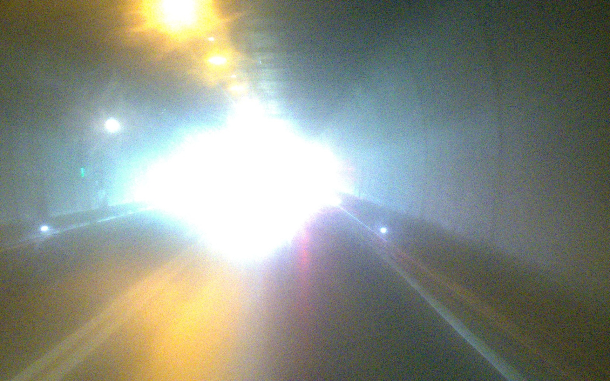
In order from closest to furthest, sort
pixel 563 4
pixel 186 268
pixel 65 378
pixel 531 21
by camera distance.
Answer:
1. pixel 65 378
2. pixel 563 4
3. pixel 531 21
4. pixel 186 268

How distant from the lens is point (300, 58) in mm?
36214

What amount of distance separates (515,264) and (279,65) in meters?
22.1

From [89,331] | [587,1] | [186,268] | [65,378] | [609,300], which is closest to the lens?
[65,378]

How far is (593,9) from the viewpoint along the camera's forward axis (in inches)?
470

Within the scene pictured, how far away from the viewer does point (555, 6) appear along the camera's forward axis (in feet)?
45.0

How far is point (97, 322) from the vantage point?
1069 cm

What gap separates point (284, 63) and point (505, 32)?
65.2ft

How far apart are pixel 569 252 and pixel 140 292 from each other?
5223mm

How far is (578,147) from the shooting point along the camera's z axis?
13228 mm

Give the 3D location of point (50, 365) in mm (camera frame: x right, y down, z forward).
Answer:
(-1944, 1366, 8365)

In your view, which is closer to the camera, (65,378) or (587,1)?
(65,378)

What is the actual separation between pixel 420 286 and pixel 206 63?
75.3ft

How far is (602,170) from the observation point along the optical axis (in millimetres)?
12054

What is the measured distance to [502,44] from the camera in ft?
57.6

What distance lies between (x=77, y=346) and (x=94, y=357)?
431 mm

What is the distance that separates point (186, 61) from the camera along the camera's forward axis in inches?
1422

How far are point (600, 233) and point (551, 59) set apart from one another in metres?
3.18

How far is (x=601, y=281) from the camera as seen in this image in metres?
11.7

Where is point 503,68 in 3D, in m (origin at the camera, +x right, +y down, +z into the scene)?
(3.27, -1.91, 17.76)

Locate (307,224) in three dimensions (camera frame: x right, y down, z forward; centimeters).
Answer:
(14, 129, 3725)

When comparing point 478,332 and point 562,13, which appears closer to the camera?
point 478,332

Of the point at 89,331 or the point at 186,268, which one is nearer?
the point at 89,331
